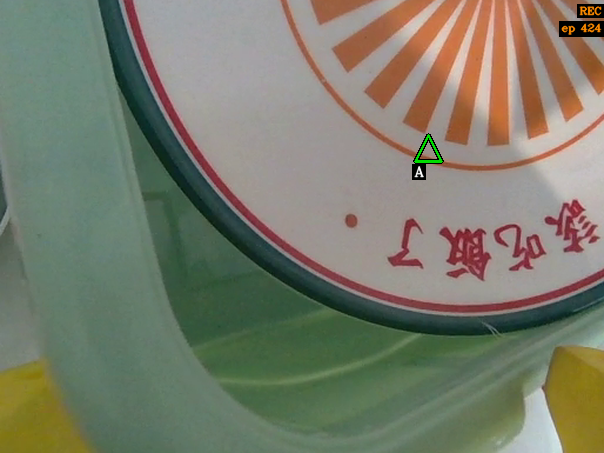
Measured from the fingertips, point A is 5.5 cm away.
